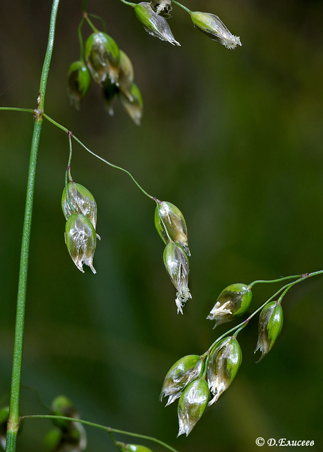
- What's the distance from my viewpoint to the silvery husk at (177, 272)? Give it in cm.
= 4.0
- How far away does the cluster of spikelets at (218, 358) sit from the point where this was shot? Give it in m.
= 0.040
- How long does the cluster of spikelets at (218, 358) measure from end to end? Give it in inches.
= 0.5
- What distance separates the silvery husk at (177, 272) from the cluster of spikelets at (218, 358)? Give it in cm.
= 0.7
